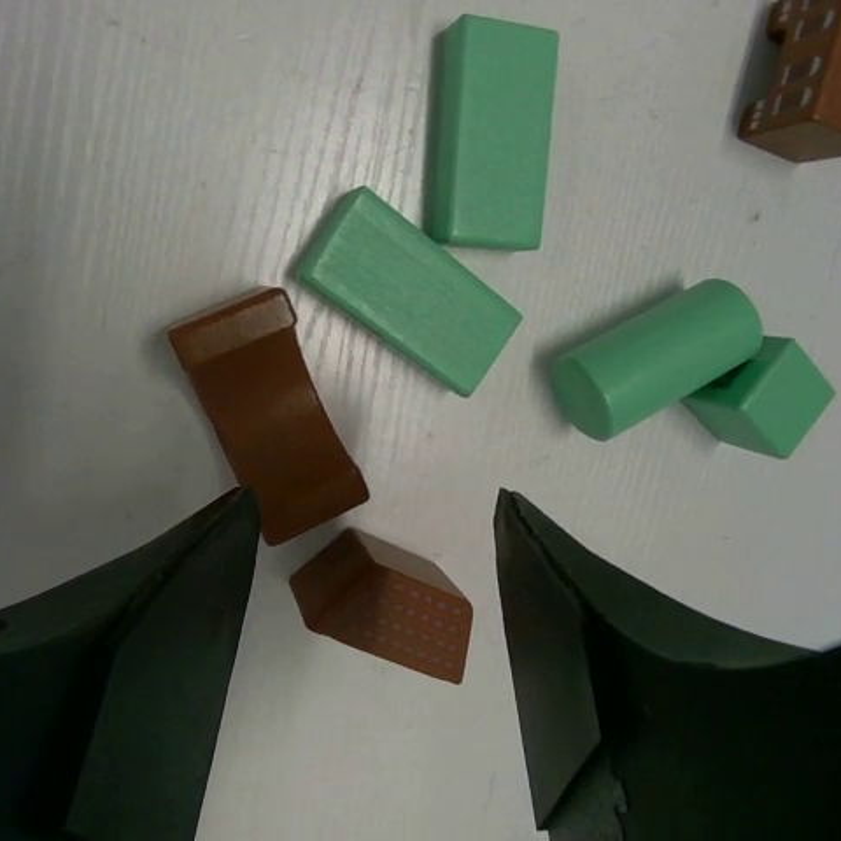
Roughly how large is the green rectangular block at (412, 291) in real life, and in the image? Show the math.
Actual size ≈ 6.1 cm
Edges: (323, 226), (498, 354)
Size in the image = √((498 − 323)² + (354 − 226)²) = 217 px
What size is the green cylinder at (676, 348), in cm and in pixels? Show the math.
Actual size ≈ 6.5 cm
Edges: (563, 408), (754, 307)
Size in the image = √((754 − 563)² + (408 − 307)²) = 216 px
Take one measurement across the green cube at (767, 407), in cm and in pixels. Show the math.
Actual size ≈ 3.2 cm
Edges: (737, 369), (797, 444)
Size in the image = √((797 − 737)² + (444 − 369)²) = 96 px
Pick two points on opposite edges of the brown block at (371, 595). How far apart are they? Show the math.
Actual size ≈ 5.1 cm
Edges: (304, 567), (469, 636)
Size in the image = √((469 − 304)² + (636 − 567)²) = 179 px
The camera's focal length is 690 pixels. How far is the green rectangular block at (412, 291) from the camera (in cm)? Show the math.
Distance = focal length × actual size / size in the image = 690 × 6.1 / 217 = 19.4 cm
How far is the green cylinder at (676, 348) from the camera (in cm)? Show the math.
Distance = focal length × actual size / size in the image = 690 × 6.5 / 216 = 20.8 cm
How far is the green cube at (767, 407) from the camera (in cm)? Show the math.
Distance = focal length × actual size / size in the image = 690 × 3.2 / 96 = 23.0 cm
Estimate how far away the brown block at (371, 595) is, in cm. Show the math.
Distance = focal length × actual size / size in the image = 690 × 5.1 / 179 = 19.7 cm
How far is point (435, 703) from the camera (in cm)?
23.4
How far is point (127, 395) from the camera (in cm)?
18.3
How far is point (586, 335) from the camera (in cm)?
22.4
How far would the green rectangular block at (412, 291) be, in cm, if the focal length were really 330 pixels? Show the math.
Distance = focal length × actual size / size in the image = 330 × 6.1 / 217 = 9.3 cm
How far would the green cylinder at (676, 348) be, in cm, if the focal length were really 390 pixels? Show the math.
Distance = focal length × actual size / size in the image = 390 × 6.5 / 216 = 11.7 cm
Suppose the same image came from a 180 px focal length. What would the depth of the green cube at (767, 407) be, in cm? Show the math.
Distance = focal length × actual size / size in the image = 180 × 3.2 / 96 = 6.0 cm
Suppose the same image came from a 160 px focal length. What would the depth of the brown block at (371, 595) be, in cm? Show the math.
Distance = focal length × actual size / size in the image = 160 × 5.1 / 179 = 4.6 cm
